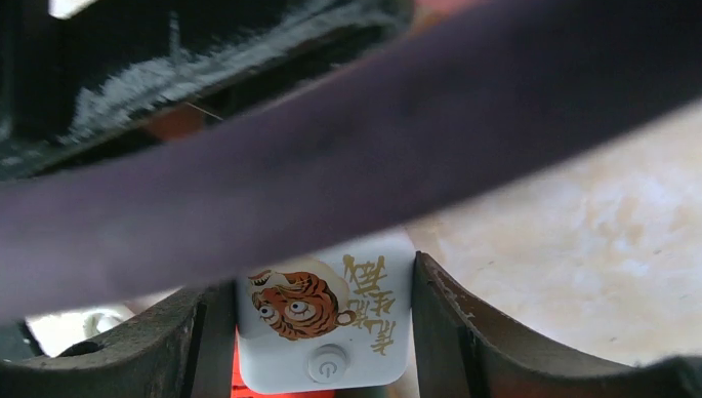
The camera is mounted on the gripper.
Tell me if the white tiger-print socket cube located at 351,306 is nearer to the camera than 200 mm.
yes
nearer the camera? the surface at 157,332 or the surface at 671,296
the surface at 157,332
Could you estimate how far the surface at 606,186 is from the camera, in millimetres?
~194 mm
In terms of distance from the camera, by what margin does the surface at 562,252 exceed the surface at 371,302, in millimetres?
~68 mm
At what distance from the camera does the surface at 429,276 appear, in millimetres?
~121 mm
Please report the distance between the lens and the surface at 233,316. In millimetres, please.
~125 mm
